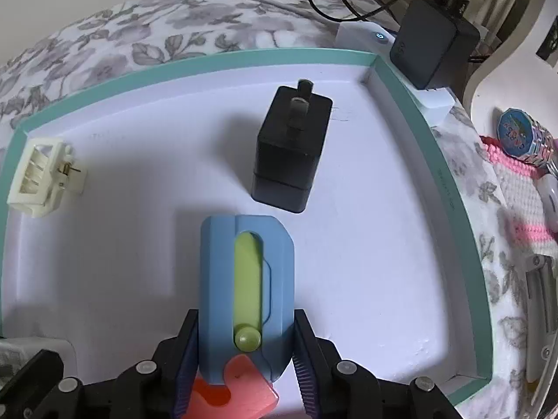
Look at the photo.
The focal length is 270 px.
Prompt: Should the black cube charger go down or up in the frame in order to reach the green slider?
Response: down

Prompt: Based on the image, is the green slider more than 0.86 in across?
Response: Nope

